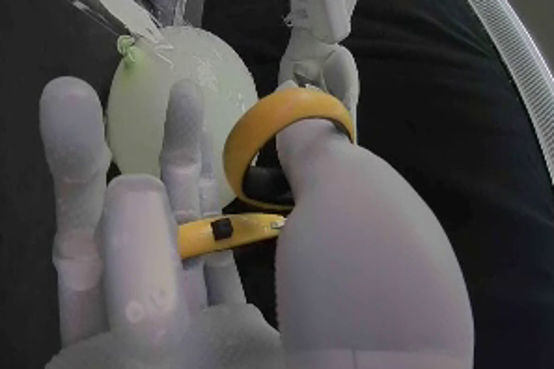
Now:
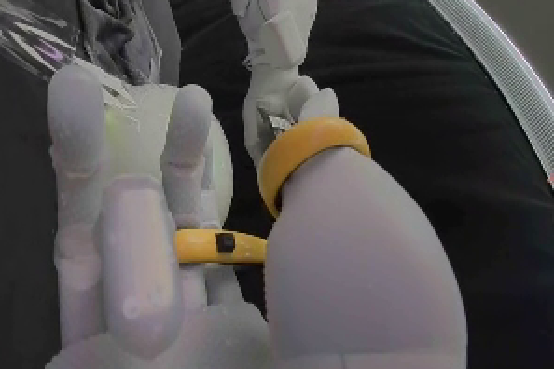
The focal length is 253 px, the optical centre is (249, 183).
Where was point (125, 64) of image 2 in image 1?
[152, 4]
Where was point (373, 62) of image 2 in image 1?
[399, 41]
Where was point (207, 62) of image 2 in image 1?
[230, 15]
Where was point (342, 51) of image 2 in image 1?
[368, 24]
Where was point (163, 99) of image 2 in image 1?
[198, 42]
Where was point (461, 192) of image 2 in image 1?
[471, 190]
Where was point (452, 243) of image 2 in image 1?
[456, 238]
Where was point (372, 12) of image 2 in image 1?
out of view
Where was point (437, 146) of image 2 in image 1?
[453, 139]
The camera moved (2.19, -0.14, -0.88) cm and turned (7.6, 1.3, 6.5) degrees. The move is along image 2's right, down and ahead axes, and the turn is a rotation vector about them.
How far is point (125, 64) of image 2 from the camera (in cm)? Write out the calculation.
Same point in image 1: (152, 4)
Lens distortion: too large to triangulate
Depth by eye ~ 36.2 cm
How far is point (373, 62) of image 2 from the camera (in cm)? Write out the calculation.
Same point in image 1: (399, 41)
Lens distortion: too large to triangulate
Depth by eye ~ 115.6 cm
